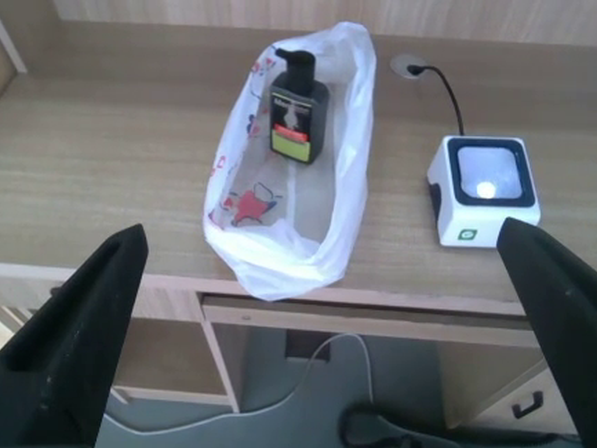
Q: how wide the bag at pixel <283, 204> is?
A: About 152 mm
